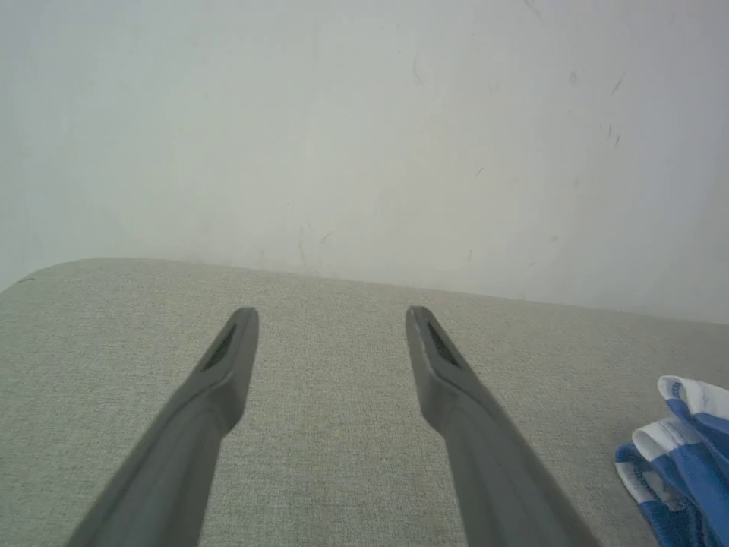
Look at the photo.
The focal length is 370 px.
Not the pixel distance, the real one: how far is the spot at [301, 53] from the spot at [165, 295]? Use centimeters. Roughly 31 cm.
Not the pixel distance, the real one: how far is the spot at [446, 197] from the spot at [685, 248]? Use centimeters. Roughly 42 cm.
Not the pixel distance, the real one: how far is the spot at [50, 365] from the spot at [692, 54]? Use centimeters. Roughly 76 cm.
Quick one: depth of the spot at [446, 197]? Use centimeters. Roughly 54 cm.
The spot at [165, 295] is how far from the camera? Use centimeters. Roughly 34 cm.
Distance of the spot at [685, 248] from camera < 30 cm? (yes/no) No.
